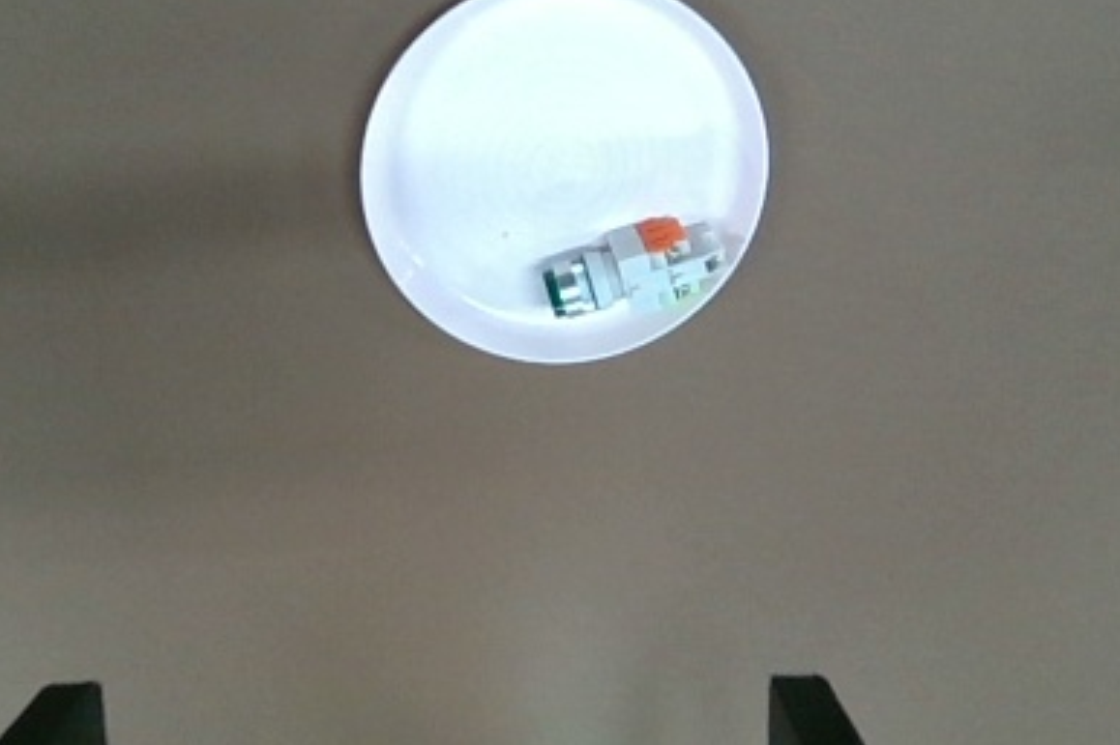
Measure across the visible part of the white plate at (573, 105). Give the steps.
Physical size: about 18.5 cm
Opposite edges: (364, 166), (767, 166)
Apparent size = 767 - 364 = 403 px
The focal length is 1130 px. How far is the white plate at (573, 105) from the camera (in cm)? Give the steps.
Distance from the camera = focal length * physical size / apparent size = 1130 * 18.5 / 403 = 51.9 cm
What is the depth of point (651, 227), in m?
0.527
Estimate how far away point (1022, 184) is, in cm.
54.5
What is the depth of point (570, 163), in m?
0.520
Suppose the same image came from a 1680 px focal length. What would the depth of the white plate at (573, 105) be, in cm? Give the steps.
Distance from the camera = focal length * physical size / apparent size = 1680 * 18.5 / 403 = 77.1 cm
